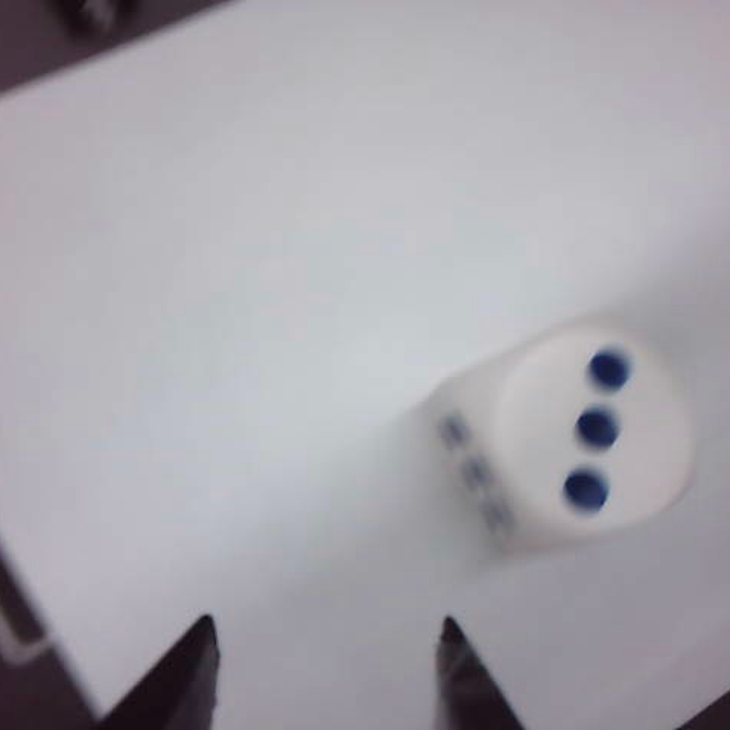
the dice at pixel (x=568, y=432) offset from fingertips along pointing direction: 0.142 meters
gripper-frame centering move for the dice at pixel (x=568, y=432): right 0.071 meters / down 0.062 meters
